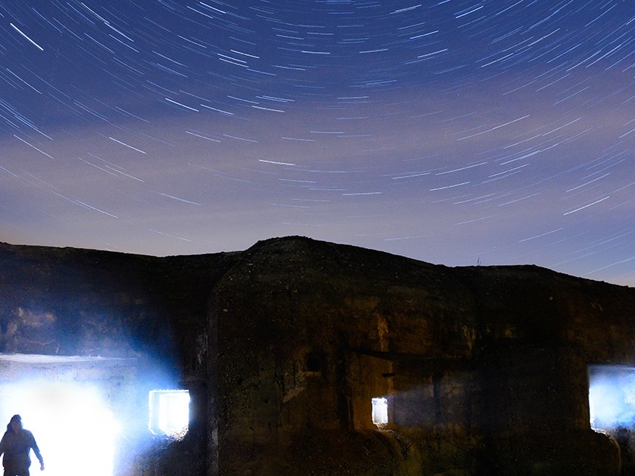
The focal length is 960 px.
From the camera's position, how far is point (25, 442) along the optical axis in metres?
14.0

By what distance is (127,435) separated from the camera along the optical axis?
15771mm

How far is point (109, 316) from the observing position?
15.9m

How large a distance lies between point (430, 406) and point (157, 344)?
4569 mm

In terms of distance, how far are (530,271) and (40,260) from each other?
8.59 meters

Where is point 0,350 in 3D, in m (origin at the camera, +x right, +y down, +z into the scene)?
(-4.87, 1.72, 14.75)

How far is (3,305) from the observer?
14.9 meters

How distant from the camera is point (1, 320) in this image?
14861 mm

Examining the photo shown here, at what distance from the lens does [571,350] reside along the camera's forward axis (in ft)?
49.4

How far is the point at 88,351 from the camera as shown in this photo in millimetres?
15542

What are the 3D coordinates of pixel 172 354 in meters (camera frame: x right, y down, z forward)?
(-2.41, 1.93, 16.01)

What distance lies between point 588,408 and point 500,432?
1.39 m

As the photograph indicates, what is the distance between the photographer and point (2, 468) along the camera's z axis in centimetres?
1652

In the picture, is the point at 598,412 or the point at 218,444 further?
the point at 598,412

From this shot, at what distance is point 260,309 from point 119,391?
3.25 meters

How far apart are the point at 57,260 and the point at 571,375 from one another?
8420 mm

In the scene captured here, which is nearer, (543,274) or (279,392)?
(279,392)

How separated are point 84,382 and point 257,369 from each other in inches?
183

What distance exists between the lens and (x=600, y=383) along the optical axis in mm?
17567

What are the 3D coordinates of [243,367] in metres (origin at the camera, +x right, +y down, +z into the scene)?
(-1.08, 1.88, 14.11)
